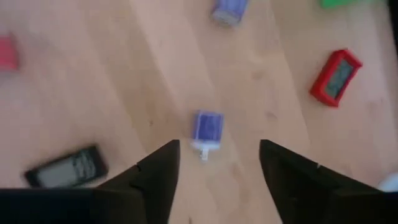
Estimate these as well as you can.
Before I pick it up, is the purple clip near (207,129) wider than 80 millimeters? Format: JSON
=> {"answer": false}
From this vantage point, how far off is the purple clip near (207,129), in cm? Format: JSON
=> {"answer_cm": 22.1}
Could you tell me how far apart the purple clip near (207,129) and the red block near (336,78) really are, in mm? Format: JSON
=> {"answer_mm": 176}
